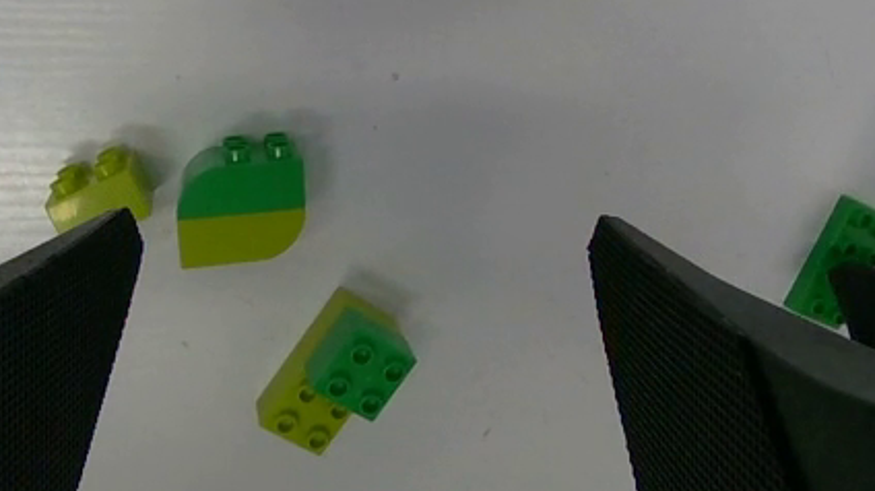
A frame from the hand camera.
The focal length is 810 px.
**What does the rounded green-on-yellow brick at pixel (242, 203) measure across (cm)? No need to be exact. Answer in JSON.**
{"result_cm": 5}

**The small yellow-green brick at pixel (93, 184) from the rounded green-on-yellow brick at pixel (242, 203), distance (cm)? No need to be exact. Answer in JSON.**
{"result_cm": 5}

